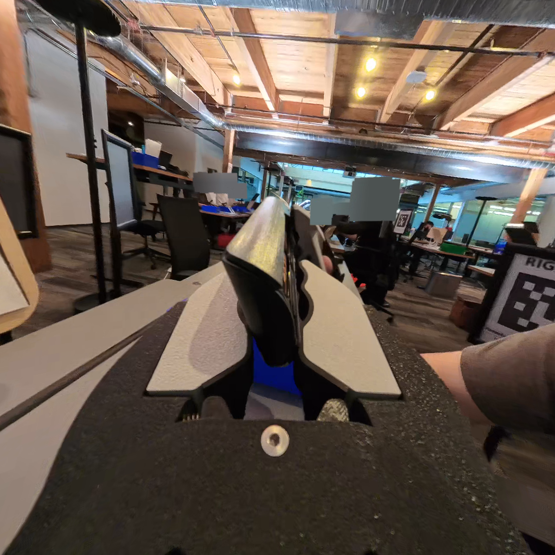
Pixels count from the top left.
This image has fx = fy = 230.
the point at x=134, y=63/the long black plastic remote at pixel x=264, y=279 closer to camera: the long black plastic remote at pixel x=264, y=279
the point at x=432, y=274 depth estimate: 3.89 metres
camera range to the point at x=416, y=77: 3.25 metres
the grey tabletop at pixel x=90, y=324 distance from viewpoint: 0.51 metres
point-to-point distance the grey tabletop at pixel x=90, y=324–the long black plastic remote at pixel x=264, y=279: 0.61 metres
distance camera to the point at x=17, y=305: 0.28 metres
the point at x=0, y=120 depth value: 1.92 metres
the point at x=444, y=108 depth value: 4.70 metres
